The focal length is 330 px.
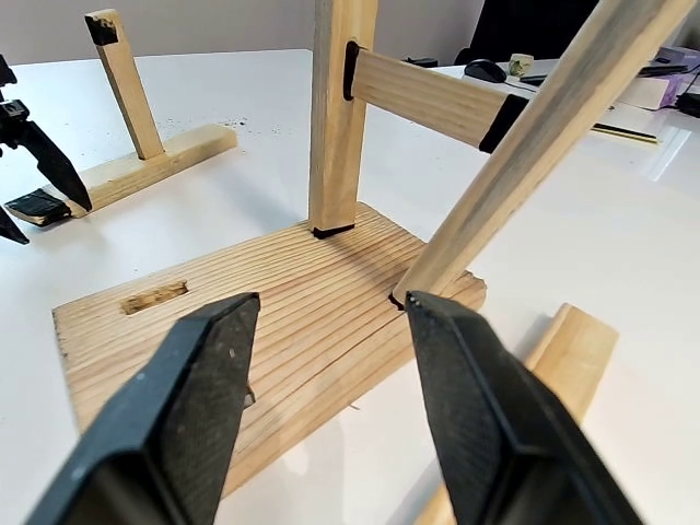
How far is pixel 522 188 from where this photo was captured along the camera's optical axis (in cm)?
13.9

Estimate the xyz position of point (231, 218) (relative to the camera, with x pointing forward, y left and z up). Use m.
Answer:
(0.291, 0.100, 0.055)

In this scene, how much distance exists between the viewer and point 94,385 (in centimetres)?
14.7

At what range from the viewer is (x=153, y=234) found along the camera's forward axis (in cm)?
26.6

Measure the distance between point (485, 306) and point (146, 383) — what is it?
0.741 feet

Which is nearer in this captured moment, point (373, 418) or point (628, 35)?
point (628, 35)

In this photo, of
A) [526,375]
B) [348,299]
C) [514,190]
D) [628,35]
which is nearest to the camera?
[526,375]

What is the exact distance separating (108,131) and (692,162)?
0.801 meters

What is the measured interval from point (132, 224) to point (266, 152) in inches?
7.03

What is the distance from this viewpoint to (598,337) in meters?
0.202

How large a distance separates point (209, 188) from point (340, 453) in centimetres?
27.4

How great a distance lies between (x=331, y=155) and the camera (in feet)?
0.719

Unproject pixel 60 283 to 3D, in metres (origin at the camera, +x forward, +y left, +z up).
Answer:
(0.221, 0.190, -0.002)

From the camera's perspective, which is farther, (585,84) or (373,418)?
(373,418)

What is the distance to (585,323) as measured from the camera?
0.209m

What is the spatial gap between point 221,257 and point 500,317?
0.638 ft

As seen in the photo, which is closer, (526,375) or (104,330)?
(526,375)

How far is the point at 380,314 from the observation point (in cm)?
18.9

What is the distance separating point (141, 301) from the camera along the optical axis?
0.190 meters

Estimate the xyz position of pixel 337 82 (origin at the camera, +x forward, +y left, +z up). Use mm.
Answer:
(197, 5, 117)

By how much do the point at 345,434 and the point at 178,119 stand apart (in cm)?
46.6

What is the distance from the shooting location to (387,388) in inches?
7.19

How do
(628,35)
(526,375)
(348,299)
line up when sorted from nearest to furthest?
(526,375)
(628,35)
(348,299)
